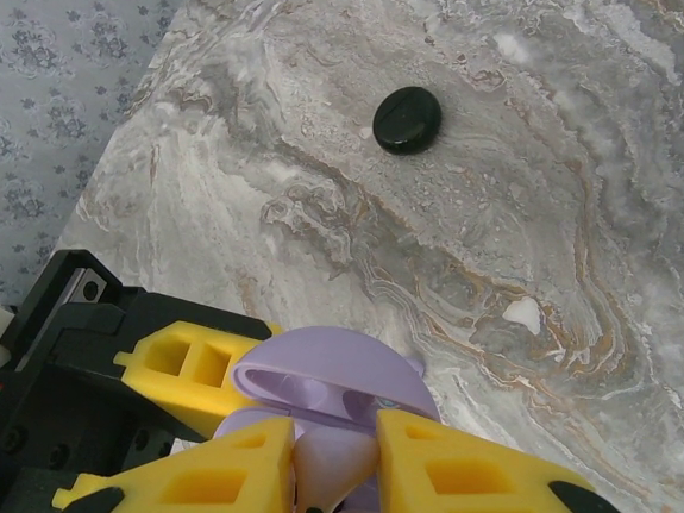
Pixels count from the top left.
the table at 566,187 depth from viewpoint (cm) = 27.1
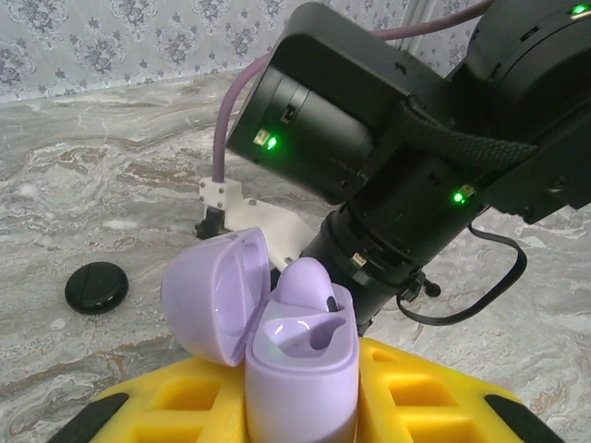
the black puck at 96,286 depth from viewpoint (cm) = 30.8
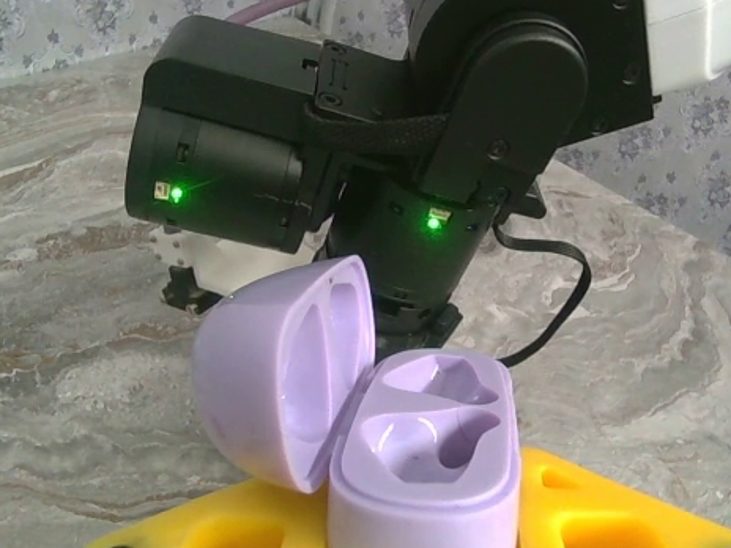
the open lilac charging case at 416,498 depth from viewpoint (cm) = 5.9
